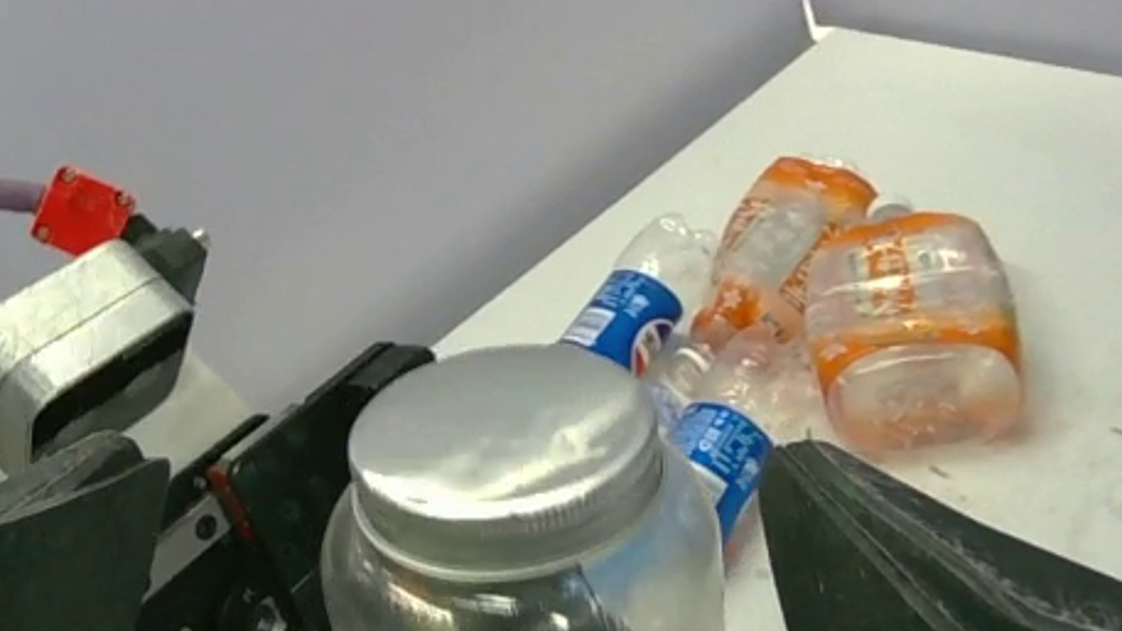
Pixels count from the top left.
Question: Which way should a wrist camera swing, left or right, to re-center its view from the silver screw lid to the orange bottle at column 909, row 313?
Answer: Right.

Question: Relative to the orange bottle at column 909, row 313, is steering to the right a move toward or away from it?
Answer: Toward.

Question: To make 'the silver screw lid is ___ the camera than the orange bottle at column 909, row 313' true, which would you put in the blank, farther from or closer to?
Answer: Closer to.

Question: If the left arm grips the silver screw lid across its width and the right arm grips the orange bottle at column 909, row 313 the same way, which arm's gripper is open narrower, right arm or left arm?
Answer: Left arm.

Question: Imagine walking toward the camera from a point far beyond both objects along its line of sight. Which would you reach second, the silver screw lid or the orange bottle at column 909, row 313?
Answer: The silver screw lid.

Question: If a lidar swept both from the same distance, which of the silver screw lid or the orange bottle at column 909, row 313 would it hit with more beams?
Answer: The orange bottle.

